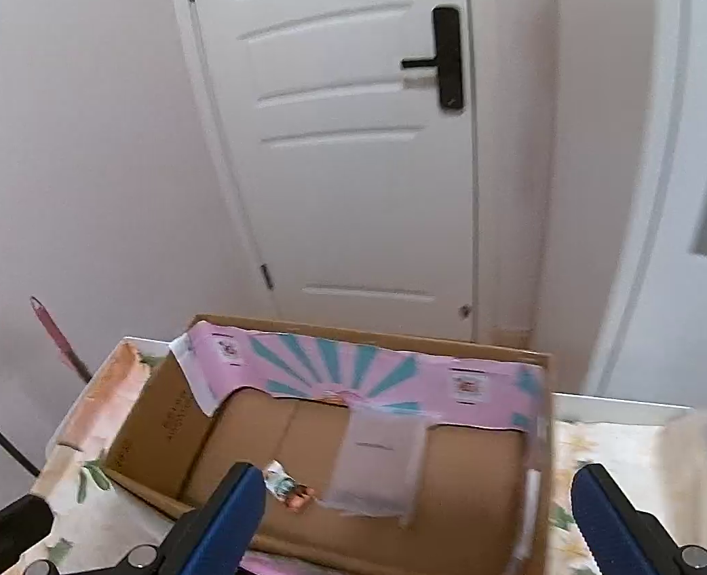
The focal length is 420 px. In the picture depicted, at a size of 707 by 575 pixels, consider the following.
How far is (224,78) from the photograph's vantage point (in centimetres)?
108.5

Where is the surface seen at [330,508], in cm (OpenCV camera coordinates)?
(-2.2, 17.0, 29.3)

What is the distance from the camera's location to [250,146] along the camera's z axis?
3.972ft

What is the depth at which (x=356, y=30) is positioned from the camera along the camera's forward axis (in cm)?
90.3

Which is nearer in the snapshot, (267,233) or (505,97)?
(505,97)

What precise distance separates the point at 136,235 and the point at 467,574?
1094 mm

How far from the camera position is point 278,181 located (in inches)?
49.63

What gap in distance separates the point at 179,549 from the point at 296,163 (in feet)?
3.998

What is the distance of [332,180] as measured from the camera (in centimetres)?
119.9

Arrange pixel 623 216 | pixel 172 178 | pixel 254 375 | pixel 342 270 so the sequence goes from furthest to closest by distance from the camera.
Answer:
pixel 342 270 > pixel 172 178 > pixel 254 375 > pixel 623 216

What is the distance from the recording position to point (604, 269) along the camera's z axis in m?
0.302

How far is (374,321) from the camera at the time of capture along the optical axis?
149.9 centimetres

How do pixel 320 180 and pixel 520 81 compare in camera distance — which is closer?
pixel 520 81

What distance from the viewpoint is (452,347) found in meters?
0.285

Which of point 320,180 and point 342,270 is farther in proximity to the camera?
point 342,270

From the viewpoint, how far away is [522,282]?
1.194m

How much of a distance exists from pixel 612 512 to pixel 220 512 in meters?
0.089

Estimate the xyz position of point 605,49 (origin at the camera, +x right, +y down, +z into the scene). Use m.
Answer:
(0.210, -0.228, 0.281)

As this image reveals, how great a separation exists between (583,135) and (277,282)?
4.079ft

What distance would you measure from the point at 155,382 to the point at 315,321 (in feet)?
4.218

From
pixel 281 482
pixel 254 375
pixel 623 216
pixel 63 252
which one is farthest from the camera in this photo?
pixel 63 252

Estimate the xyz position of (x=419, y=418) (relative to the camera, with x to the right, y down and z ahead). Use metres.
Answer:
(0.054, 0.107, 0.328)

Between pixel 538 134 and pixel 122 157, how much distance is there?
41.16 inches
